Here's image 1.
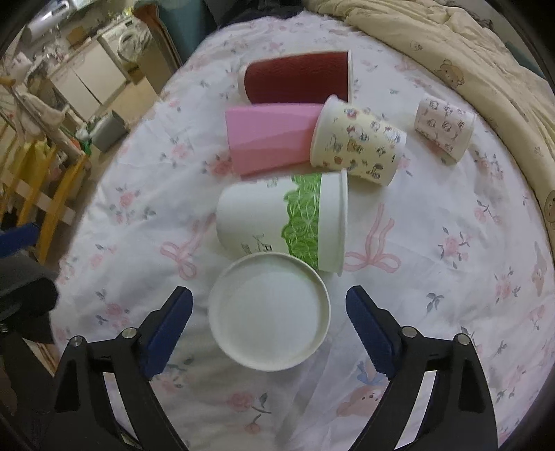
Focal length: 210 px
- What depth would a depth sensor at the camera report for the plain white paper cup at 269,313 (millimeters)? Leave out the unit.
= 85
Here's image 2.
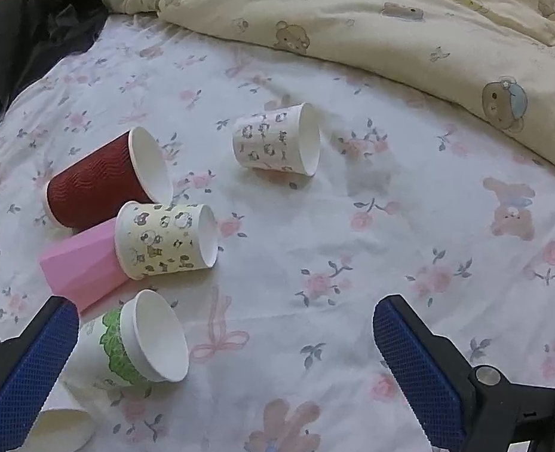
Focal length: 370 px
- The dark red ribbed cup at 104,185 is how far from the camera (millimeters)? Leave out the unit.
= 315
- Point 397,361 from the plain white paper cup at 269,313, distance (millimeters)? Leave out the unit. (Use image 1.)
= 56
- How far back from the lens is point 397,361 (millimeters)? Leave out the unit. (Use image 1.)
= 56
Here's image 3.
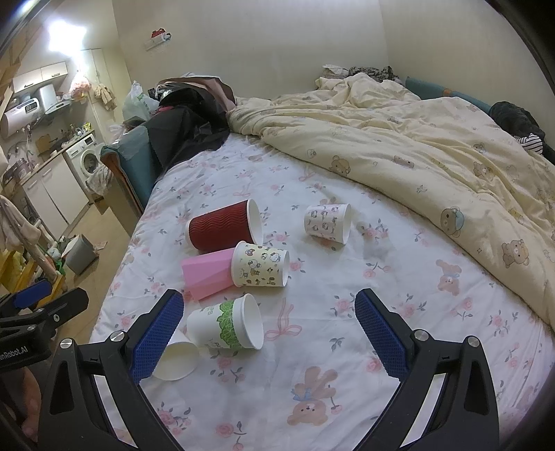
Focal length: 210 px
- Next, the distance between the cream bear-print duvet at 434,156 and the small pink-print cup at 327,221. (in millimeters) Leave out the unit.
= 370
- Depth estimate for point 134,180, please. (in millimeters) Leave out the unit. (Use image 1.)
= 222
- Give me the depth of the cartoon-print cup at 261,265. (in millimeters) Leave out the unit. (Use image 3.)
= 285
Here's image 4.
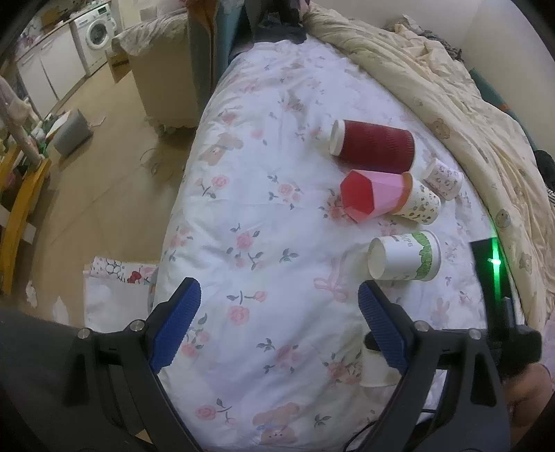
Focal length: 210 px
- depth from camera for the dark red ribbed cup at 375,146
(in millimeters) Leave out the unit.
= 276
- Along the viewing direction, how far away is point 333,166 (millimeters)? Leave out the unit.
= 314
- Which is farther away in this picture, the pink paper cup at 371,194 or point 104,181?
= point 104,181
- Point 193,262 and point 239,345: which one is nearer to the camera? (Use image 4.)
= point 239,345
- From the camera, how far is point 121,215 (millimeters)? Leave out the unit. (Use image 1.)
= 212
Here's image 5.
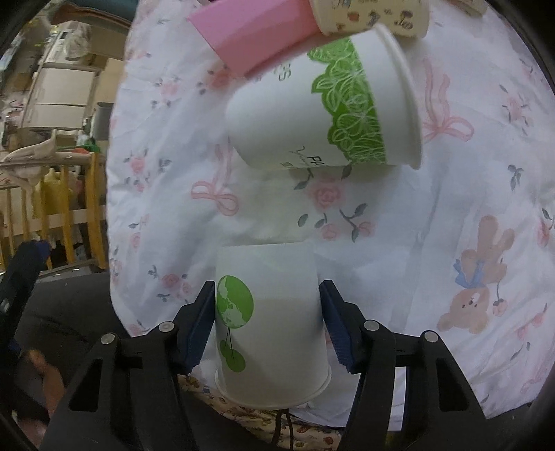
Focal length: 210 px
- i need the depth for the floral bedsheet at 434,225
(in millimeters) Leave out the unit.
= 98
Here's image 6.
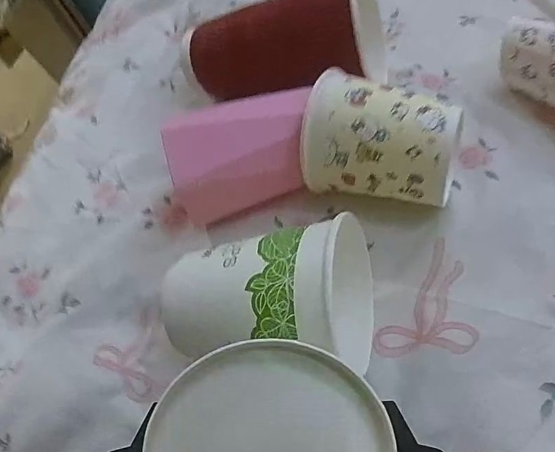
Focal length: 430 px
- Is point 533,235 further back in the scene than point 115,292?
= no
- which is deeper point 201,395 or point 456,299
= point 456,299
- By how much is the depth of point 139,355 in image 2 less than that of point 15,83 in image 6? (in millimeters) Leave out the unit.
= 1461
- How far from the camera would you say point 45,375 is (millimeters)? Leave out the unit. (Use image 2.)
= 81
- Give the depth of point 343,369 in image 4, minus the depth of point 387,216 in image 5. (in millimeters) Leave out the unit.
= 83
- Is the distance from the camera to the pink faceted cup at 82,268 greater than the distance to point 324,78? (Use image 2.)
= no
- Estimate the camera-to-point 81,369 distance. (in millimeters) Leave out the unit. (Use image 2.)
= 225
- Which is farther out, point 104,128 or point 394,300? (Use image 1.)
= point 104,128
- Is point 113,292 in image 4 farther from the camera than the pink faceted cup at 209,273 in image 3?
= yes
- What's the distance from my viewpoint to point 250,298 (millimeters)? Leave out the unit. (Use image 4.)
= 212
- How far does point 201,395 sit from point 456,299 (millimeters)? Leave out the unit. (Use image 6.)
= 151
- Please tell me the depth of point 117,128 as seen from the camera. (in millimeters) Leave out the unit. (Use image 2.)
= 466
